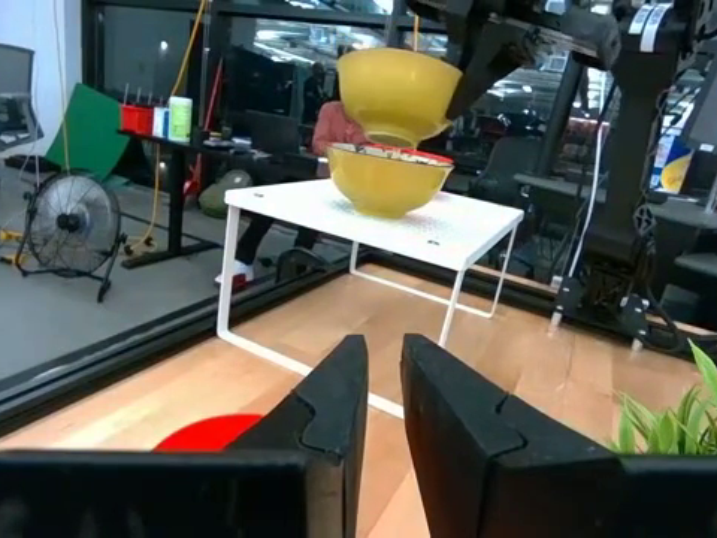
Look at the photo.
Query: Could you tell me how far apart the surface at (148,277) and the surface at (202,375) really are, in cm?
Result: Looks like 268 centimeters.
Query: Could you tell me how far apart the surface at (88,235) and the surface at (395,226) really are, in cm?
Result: Looks like 263 centimeters.
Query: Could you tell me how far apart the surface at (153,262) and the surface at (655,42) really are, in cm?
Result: Looks like 307 centimeters.
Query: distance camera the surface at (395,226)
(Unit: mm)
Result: Depth: 435 millimeters.
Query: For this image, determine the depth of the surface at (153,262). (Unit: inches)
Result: Somewhere near 122 inches.
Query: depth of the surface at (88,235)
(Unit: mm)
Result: I'd estimate 2576 millimeters.
